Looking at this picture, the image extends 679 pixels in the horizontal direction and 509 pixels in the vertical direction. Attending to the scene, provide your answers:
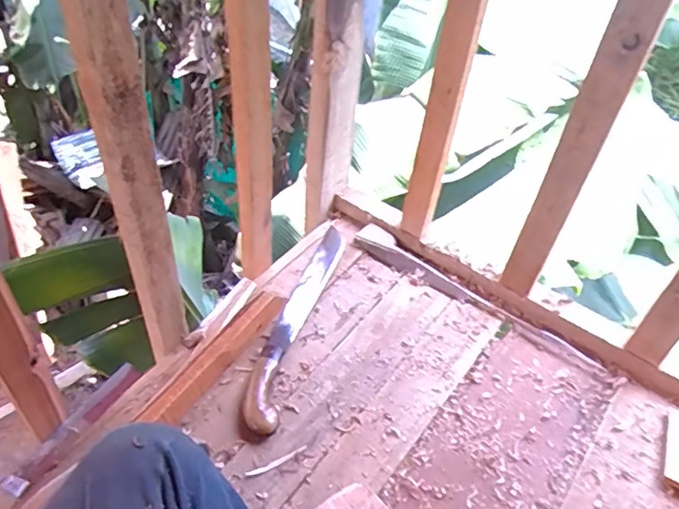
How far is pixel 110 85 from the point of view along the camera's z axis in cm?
52.6

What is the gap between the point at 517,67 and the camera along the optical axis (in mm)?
1671

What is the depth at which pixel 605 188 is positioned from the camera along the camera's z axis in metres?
1.606

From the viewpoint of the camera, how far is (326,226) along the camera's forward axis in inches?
40.77

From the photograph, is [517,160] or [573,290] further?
[517,160]

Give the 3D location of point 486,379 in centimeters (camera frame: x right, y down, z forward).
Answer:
(21.8, 18.6, 82.0)

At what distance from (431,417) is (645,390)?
0.323 metres

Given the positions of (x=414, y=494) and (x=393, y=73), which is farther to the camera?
(x=393, y=73)

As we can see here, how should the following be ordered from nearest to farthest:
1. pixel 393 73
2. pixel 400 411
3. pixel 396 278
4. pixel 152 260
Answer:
pixel 152 260 < pixel 400 411 < pixel 396 278 < pixel 393 73

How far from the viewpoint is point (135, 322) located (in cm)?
124.8

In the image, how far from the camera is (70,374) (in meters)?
1.886

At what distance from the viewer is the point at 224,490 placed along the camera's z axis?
48.7cm

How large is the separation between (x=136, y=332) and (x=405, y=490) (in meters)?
0.843

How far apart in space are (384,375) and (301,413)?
0.460 ft

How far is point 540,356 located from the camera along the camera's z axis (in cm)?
85.4

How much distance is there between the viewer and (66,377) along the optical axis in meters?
1.888

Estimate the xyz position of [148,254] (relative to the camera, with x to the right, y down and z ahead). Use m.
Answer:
(-0.247, 0.000, 0.676)

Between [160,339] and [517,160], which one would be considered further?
[517,160]

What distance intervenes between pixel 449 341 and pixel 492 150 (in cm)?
90.9

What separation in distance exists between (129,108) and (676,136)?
65.25 inches

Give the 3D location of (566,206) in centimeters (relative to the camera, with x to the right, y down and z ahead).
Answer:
(31.5, -6.7, 77.8)

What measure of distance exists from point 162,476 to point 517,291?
646 millimetres

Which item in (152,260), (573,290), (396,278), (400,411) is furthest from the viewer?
(573,290)
